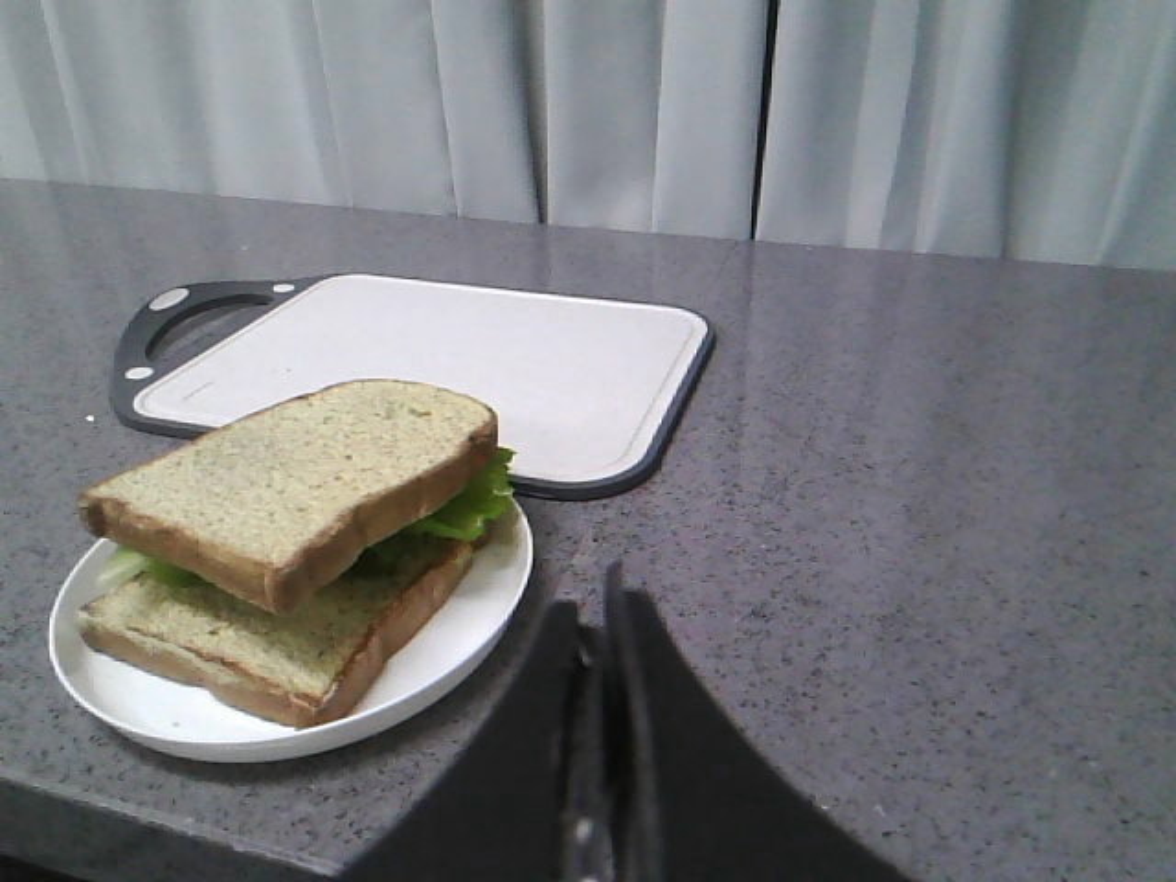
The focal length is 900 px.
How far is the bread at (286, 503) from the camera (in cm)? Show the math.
True size ≈ 13.8 cm
Edge pixels: (167, 560), (489, 408)
Size in the image = √((489 - 167)² + (560 - 408)²) = 356 px
Depth = focal length · true size / size in the image = 900 · 13.8 / 356 = 34.9 cm
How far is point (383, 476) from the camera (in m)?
0.34
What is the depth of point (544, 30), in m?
0.76
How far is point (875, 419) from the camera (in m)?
0.51
